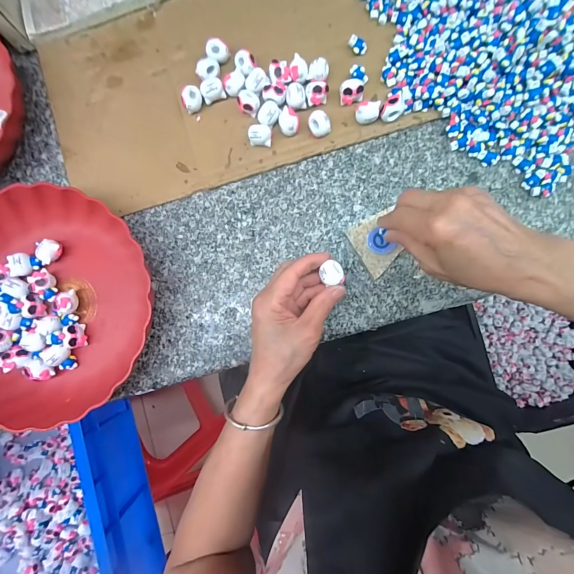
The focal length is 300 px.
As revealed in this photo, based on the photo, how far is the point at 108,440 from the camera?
1.649 feet

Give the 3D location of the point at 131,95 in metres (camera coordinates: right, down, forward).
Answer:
(-0.187, -0.230, 0.355)

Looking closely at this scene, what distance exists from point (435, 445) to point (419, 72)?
377 millimetres

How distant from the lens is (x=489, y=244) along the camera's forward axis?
21.4 centimetres

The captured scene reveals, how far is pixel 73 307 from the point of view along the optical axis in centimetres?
33.0

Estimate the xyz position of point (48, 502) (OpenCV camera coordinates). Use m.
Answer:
(-0.448, 0.405, 0.556)

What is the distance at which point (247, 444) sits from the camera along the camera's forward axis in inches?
10.91

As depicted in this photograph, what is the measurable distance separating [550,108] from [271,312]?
368 millimetres

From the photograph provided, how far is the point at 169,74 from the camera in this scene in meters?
0.36

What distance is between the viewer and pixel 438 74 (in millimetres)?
318

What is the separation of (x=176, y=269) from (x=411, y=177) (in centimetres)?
29.3

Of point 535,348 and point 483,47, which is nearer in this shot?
point 483,47

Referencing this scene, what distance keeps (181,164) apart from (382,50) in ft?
0.88

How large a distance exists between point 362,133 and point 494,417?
393 mm

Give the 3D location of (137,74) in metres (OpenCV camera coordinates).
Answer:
(-0.180, -0.255, 0.355)

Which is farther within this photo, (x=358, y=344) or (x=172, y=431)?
(x=172, y=431)

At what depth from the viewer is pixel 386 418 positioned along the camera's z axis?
0.961 ft

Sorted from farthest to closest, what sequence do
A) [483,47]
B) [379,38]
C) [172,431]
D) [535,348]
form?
1. [172,431]
2. [535,348]
3. [379,38]
4. [483,47]

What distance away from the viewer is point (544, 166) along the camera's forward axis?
1.065ft

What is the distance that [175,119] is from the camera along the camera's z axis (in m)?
0.35

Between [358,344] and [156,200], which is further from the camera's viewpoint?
[358,344]

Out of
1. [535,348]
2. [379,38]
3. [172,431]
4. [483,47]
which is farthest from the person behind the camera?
[172,431]

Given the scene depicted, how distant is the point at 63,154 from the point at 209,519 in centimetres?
43.1
